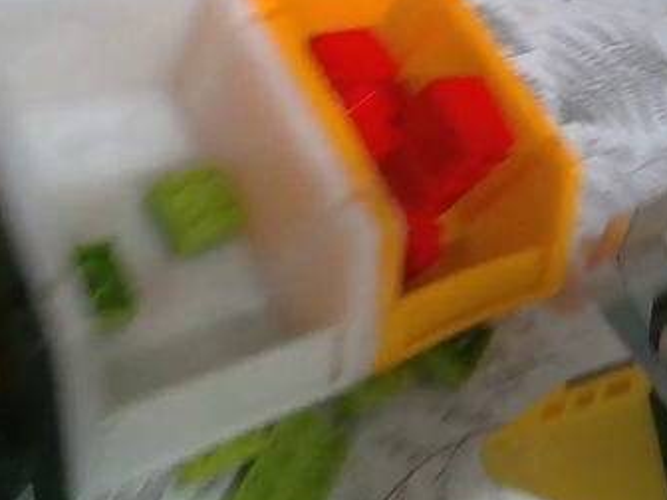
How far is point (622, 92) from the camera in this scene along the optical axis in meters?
0.538

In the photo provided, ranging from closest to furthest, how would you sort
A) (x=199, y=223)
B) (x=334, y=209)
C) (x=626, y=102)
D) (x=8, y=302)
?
(x=8, y=302), (x=334, y=209), (x=199, y=223), (x=626, y=102)

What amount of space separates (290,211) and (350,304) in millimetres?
46

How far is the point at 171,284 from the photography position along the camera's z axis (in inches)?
12.86

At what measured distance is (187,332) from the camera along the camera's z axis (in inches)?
12.62

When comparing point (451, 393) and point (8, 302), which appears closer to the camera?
point (8, 302)

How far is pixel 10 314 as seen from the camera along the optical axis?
0.220 meters

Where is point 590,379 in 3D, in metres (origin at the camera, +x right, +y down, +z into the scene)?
(0.083, 0.041, 0.260)

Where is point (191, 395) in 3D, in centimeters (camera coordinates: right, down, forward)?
(-4.8, 4.9, 26.6)

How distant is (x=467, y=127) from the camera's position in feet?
1.153

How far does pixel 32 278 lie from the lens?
22.4 cm

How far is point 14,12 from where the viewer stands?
274 mm

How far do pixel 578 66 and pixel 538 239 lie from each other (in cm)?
21.2

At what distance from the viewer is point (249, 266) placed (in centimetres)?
34.6

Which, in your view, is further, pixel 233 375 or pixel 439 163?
pixel 439 163

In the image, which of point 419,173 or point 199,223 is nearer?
point 199,223

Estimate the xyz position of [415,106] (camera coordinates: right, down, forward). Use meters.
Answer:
(0.039, -0.069, 0.366)

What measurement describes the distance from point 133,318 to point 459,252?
173mm

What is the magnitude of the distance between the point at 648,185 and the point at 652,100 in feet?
0.278

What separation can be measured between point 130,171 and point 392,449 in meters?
0.166

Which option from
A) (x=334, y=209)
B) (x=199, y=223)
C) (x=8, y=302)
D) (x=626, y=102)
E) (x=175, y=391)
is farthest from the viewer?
(x=626, y=102)

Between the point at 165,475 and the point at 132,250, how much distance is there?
92mm

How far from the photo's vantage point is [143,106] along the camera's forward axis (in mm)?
361
